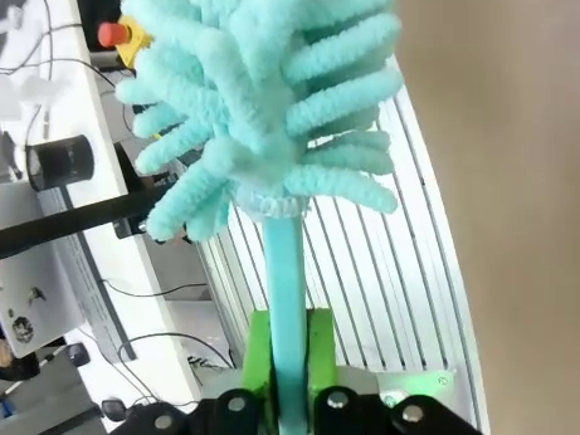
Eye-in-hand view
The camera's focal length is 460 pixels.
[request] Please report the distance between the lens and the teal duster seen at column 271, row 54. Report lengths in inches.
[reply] Depth: 3.3 inches.
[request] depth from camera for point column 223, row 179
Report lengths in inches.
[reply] Depth: 3.9 inches.
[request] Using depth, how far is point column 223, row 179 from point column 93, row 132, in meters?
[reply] Looks like 0.689 meters.
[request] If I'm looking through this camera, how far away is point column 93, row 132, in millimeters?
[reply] It's 700 millimeters away.
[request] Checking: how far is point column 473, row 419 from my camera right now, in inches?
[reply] 19.2 inches, roughly.
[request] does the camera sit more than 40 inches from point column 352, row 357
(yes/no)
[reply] No
